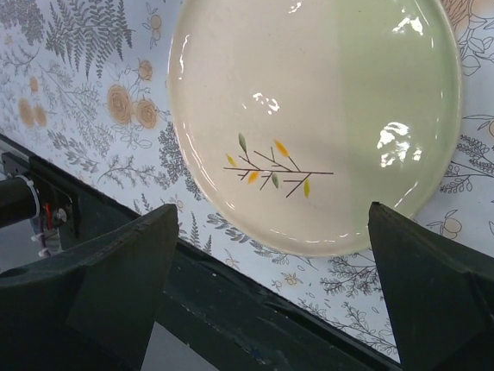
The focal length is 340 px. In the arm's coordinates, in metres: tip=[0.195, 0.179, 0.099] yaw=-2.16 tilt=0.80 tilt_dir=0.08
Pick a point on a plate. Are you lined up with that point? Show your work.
Plate: at (315, 91)
Going straight down, the gripper lands at: (345, 167)
Gap right in the image ≈ -0.023 m
Gap up in the image ≈ 0.047 m
Image right, in the arm's axes = (cos(yaw), sin(yaw)) = (cos(-2.16), sin(-2.16)) = (-0.556, -0.831)
Image up, in the arm's axes = (-sin(yaw), cos(yaw)) = (0.831, -0.556)
Move = gap right × image right + gap up × image up = -0.023 × (-0.556, -0.831) + 0.047 × (0.831, -0.556) = (0.052, -0.007) m
New position = tip + move = (0.195, 0.179) + (0.052, -0.007) = (0.247, 0.172) m
Distance to move = √(0.052² + (-0.007)²) = 0.052 m
Lined up (within 0.02 m)? 0.052 ≥ 0.02, so no
